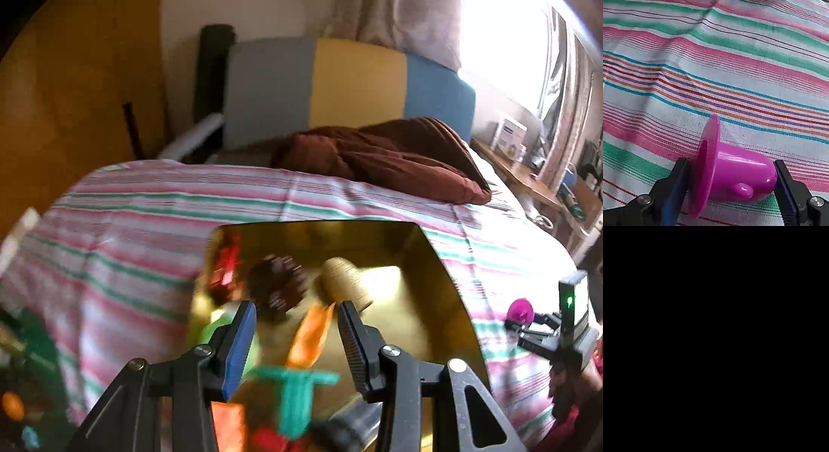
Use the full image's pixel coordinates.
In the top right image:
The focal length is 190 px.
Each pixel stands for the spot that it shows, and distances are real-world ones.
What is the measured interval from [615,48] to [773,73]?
15.6cm

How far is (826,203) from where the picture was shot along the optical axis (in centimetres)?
6.8

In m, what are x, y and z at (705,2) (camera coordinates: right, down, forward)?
(-0.015, -0.141, 0.218)

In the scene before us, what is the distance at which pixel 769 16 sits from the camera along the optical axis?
21.2 cm

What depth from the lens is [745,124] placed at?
0.140 metres

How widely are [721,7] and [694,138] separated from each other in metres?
0.170

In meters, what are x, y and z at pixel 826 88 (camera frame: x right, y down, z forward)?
(0.105, -0.024, 0.162)

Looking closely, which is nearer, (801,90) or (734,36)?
(801,90)

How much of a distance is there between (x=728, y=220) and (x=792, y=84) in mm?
123

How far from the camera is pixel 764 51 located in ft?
0.589

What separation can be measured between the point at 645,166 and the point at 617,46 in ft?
0.417

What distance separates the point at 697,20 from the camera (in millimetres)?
196

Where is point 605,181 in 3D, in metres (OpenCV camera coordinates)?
(-0.074, 0.045, 0.108)

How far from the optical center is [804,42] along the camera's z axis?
7.60 inches

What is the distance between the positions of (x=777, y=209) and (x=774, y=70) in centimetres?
11.9

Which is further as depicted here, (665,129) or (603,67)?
(603,67)

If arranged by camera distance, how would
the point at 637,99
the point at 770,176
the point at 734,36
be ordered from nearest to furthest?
the point at 770,176
the point at 637,99
the point at 734,36

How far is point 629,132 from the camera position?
12.8cm

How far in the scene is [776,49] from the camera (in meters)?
0.182

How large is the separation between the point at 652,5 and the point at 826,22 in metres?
0.242

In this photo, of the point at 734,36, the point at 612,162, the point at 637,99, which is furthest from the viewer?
the point at 734,36

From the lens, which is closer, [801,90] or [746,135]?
[746,135]

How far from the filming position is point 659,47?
6.78 inches
